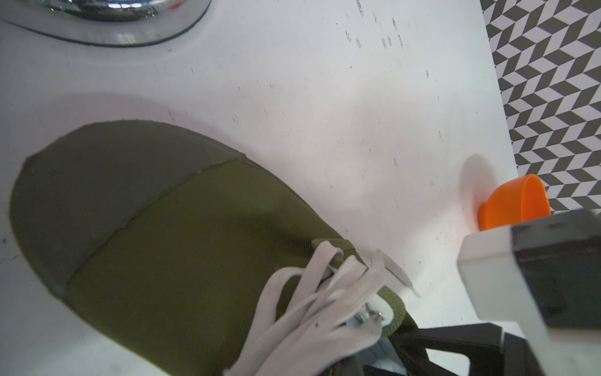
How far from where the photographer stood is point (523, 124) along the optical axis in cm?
42.5

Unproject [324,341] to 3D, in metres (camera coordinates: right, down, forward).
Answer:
(0.004, 0.047, 0.073)

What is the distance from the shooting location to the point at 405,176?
0.257m

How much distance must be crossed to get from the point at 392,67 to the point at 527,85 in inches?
13.71

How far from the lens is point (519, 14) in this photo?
40.3 centimetres

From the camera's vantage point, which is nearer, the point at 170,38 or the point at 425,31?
the point at 170,38

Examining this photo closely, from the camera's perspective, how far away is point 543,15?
380mm

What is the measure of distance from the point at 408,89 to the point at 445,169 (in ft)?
0.392

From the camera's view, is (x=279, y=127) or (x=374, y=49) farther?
(x=374, y=49)

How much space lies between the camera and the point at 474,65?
39.5 centimetres

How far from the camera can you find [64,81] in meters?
0.115

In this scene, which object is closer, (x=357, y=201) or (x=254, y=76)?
(x=254, y=76)

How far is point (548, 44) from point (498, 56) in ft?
0.229

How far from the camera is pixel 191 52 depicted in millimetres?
148

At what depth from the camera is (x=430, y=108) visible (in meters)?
0.301

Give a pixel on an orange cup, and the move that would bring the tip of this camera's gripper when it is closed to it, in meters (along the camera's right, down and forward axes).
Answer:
(517, 206), offset (0.257, -0.041, 0.169)

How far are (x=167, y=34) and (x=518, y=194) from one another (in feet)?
1.294

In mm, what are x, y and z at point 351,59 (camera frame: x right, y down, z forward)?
(43, -141, 231)
